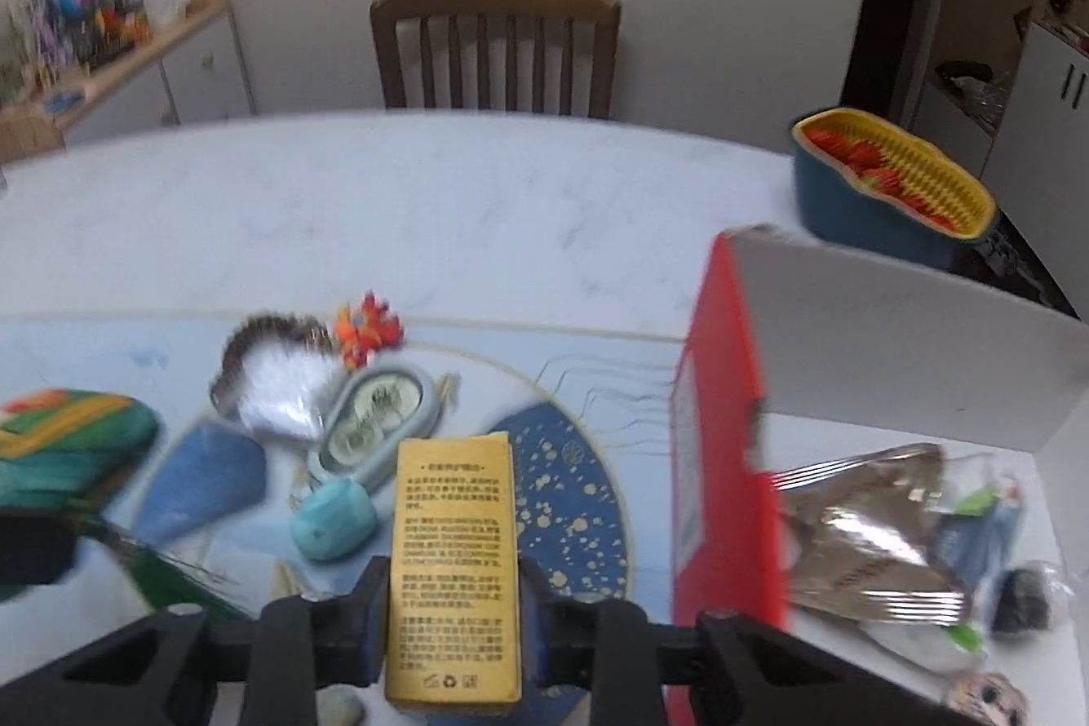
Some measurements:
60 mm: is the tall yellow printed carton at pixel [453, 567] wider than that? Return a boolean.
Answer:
false
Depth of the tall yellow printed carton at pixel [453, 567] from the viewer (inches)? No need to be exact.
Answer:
5 in
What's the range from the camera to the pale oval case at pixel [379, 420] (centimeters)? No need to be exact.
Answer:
30 cm
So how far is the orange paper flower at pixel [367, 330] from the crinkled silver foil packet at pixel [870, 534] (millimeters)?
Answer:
281 mm
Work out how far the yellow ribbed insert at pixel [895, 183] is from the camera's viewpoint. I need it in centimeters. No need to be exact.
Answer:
37 cm
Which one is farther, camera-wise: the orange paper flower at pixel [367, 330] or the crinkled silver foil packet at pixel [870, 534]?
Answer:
the orange paper flower
